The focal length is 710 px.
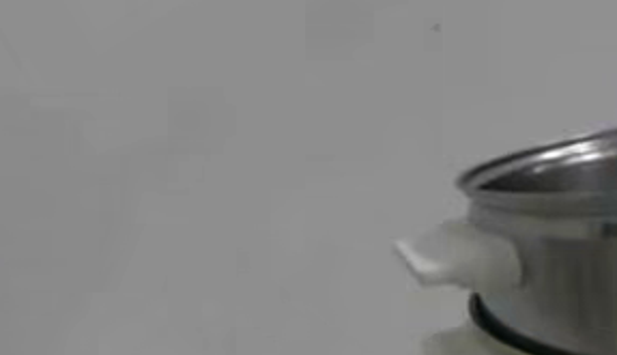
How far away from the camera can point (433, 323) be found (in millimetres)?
673

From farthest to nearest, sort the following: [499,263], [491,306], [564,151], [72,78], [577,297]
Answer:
[72,78], [564,151], [491,306], [499,263], [577,297]

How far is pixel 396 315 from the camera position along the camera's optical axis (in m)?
0.671

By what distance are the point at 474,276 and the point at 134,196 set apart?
402mm

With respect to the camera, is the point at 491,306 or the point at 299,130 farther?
the point at 299,130

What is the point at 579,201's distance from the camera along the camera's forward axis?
0.928 feet

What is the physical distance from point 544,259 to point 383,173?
1.168 ft

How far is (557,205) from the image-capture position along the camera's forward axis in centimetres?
29.2

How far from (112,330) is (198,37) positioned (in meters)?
0.288

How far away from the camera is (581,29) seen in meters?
0.652

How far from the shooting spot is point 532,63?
25.70 inches

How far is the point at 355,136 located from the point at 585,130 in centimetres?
20.6

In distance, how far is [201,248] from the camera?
2.156 ft

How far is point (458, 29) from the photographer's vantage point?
0.647 m

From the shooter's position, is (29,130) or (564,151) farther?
(29,130)

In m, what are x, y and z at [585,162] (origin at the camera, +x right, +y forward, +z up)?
(0.178, 0.476, 0.009)

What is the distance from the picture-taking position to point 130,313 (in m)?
0.660

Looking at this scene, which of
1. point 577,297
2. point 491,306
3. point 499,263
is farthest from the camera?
point 491,306

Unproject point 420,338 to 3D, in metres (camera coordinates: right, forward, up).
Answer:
(0.104, 0.674, -0.153)

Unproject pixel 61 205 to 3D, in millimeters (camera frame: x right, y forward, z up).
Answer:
(-234, 648, -26)

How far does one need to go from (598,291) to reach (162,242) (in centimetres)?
44.7

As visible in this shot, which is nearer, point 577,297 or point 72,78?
point 577,297
